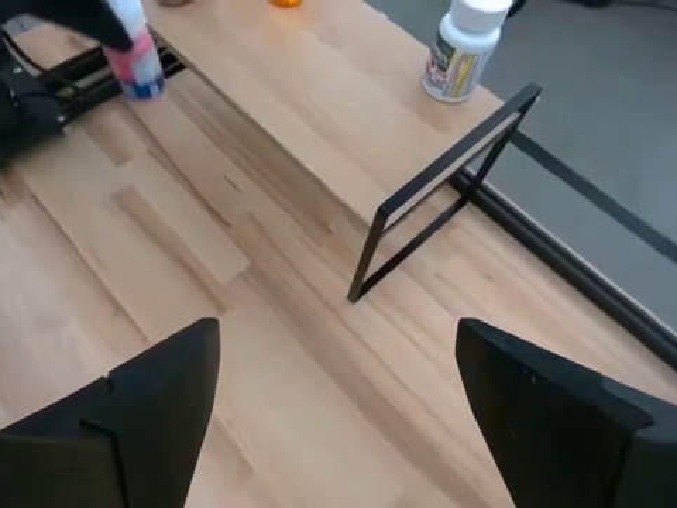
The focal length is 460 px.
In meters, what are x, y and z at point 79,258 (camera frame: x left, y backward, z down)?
(0.283, -0.478, 0.005)

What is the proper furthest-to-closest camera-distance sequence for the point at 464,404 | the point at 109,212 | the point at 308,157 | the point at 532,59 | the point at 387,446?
the point at 532,59, the point at 109,212, the point at 464,404, the point at 387,446, the point at 308,157

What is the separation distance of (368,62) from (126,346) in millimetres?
371

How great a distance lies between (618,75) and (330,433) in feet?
6.992

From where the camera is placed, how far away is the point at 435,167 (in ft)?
1.182

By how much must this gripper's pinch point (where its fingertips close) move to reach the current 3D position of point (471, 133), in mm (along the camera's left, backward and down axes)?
(-105, -271, -117)

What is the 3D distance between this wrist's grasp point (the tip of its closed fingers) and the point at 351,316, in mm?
384

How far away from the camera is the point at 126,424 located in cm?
5.9

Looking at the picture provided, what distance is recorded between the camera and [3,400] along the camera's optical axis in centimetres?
40.6

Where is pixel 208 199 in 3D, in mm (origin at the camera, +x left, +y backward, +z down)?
(155, -531, -64)

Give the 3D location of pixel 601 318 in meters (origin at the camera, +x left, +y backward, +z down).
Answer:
(-0.289, -0.528, 0.071)

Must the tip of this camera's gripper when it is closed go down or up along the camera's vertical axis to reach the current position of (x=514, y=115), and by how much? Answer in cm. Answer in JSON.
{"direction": "up", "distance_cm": 13.8}

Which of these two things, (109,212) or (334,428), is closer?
(334,428)

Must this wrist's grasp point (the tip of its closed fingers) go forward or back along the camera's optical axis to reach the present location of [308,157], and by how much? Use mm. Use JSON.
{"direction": "forward", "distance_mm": 283}

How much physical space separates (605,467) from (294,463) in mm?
396

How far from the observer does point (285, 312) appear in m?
0.483

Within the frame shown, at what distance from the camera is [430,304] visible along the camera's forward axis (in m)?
0.510

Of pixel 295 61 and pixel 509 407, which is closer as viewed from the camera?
pixel 509 407

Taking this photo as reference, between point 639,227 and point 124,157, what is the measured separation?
1.681 m

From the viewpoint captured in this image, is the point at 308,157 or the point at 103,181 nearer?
the point at 308,157

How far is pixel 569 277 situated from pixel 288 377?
0.336 m

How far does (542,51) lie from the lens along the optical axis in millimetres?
1992

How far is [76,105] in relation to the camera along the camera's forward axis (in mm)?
554

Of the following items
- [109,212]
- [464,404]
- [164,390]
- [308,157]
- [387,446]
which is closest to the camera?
[164,390]

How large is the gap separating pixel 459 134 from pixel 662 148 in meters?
1.800

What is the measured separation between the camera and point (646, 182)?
1.731 m

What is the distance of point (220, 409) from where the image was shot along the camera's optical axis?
1.413ft
